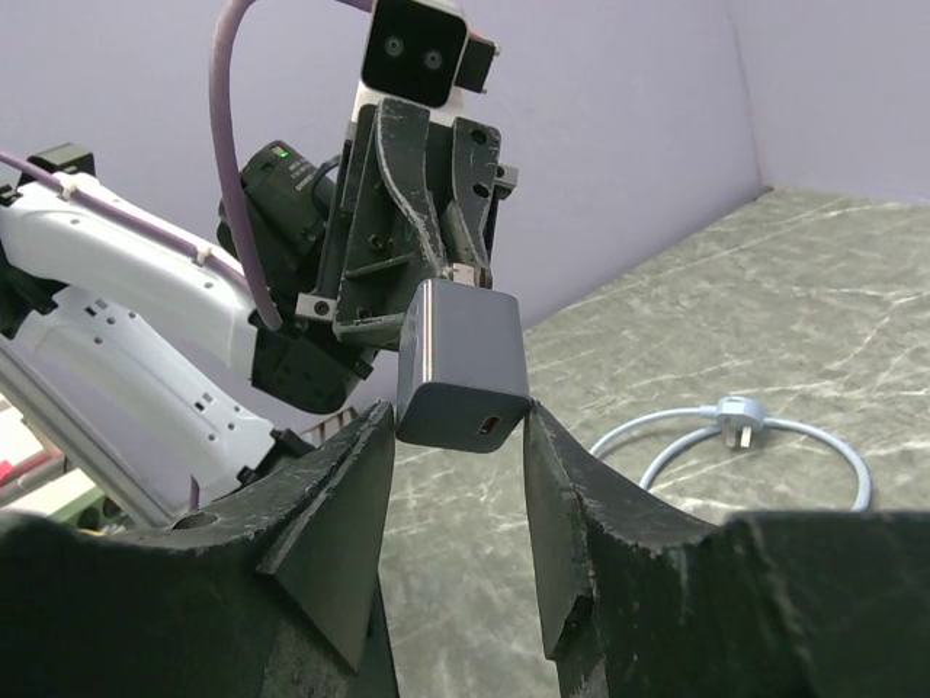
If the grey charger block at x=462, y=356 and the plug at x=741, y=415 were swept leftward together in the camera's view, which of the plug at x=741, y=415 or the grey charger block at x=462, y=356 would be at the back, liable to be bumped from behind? The plug.
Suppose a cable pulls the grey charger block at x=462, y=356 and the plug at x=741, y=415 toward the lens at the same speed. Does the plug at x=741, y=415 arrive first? No.
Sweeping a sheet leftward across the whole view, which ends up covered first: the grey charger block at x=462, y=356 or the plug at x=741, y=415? The plug.
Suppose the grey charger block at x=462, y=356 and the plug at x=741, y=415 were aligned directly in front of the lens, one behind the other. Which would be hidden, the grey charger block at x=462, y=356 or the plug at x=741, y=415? The plug.
